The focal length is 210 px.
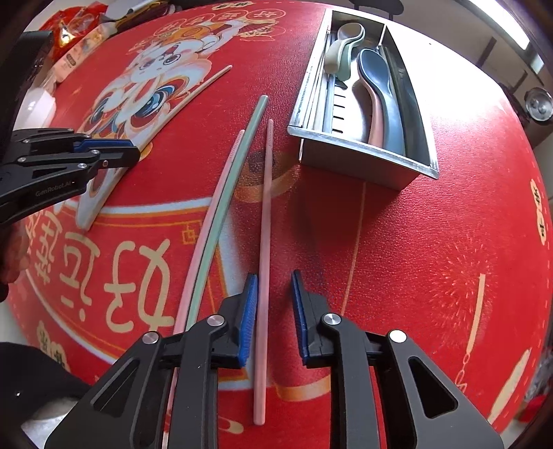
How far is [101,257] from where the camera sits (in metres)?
0.139

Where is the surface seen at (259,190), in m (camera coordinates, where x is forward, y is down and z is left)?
(0.144, -0.027, 0.009)

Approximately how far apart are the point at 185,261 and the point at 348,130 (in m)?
0.159

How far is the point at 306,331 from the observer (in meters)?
0.074

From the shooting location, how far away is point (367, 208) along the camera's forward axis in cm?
13.7

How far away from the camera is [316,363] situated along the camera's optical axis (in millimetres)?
65

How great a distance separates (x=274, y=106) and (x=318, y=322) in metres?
0.168

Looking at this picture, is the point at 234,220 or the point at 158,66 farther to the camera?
the point at 158,66

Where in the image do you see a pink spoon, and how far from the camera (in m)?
(374, 121), 0.134 m

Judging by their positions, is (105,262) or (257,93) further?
(257,93)

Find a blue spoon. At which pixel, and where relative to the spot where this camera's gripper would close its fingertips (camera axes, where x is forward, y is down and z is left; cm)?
[376,69], offset (2.4, -20.0, -10.5)

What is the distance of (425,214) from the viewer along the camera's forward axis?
13.3 centimetres

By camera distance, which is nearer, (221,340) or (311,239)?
(221,340)

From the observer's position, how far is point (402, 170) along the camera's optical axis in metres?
0.112

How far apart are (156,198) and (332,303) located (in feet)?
0.486

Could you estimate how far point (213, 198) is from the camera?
0.140 metres

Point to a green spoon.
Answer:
[345, 45]

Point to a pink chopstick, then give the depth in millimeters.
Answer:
(264, 214), 140 millimeters

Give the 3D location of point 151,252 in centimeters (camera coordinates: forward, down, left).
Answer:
(13.8, 1.7, 8.8)

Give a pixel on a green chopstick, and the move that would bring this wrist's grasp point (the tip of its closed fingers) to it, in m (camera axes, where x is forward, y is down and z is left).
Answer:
(241, 148), offset (0.019, -0.096, 0.024)

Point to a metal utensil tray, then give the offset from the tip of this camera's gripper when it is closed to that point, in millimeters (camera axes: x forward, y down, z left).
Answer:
(363, 165), offset (-5, -77, -57)

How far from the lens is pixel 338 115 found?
15.7 centimetres

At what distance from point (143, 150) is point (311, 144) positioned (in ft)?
0.496
